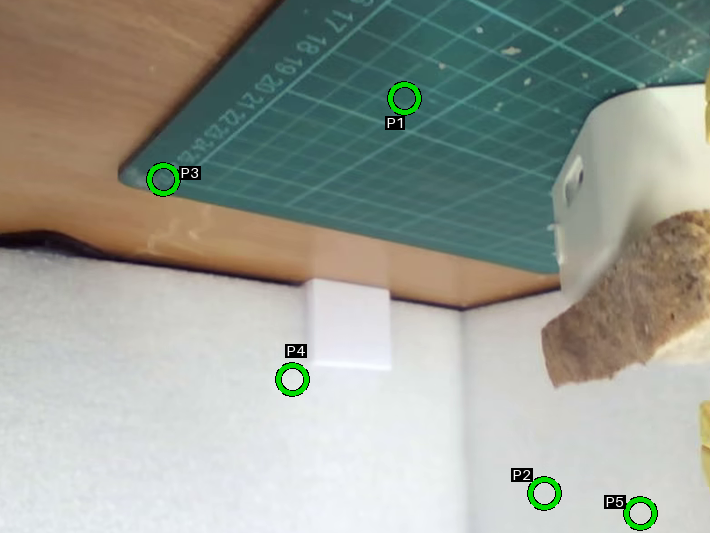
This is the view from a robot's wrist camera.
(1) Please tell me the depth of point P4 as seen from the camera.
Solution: 20.0 inches
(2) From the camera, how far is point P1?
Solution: 10.1 inches
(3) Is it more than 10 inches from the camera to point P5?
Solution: Yep
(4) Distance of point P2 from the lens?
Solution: 20.9 inches
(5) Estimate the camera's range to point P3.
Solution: 12.9 inches
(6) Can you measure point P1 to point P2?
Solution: 15.3 inches
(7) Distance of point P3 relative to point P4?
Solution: 8.9 inches
